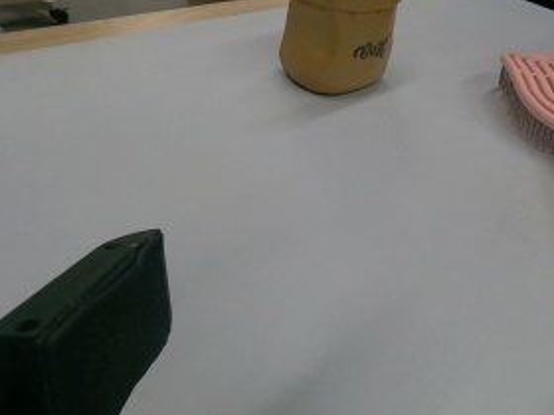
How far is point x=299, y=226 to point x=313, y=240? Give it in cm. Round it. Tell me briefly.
Taking depth into account, point x=299, y=226 and point x=313, y=240 are 1 centimeter apart.
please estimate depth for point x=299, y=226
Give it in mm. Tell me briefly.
From the viewpoint of this photo, point x=299, y=226 is 213 millimeters away.
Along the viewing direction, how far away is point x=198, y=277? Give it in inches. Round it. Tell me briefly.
Relative to the camera, point x=198, y=277 sits at a depth of 7 inches.
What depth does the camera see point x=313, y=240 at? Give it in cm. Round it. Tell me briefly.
Point x=313, y=240 appears at a camera distance of 21 centimeters.
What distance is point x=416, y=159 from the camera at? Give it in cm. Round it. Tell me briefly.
Relative to the camera, point x=416, y=159 sits at a depth of 26 centimeters.
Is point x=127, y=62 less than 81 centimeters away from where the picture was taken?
Yes.
